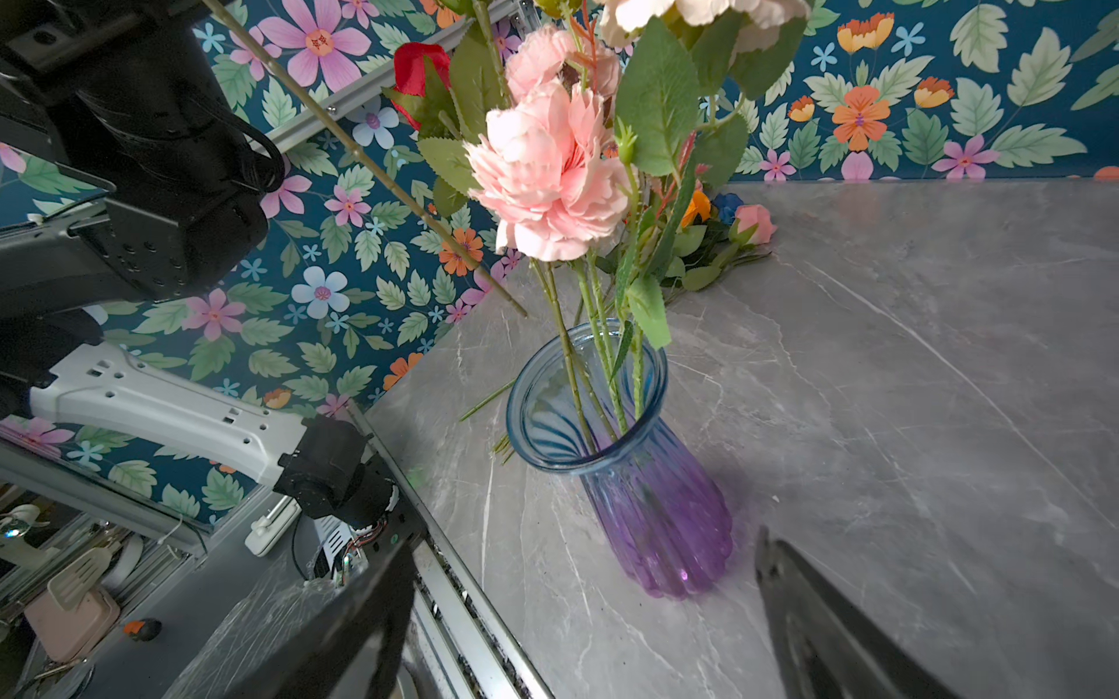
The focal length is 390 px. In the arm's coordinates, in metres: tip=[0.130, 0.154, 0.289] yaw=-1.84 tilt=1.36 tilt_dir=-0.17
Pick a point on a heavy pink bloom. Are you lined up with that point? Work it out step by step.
Heavy pink bloom: pixel (553, 193)
Going straight down, the gripper lands: below the picture
Gap right in the picture: about 0.006 m
Gap up in the picture: about 0.113 m
Picture right, in the arm's axes = (cos(yaw), sin(yaw)) = (cos(-1.84), sin(-1.84)) = (-0.266, -0.964)
Picture up, in the arm's axes = (-sin(yaw), cos(yaw)) = (0.964, -0.266)
Move = gap right * picture right + gap up * picture up = 0.006 * (-0.266, -0.964) + 0.113 * (0.964, -0.266) = (0.107, -0.036) m
Target = tip + move = (0.130, 0.154) + (0.107, -0.036) = (0.237, 0.118) m
Distance to move = sqrt(0.107^2 + (-0.036)^2) = 0.113 m
Lined up (within 0.02 m)? 0.113 >= 0.02, so no
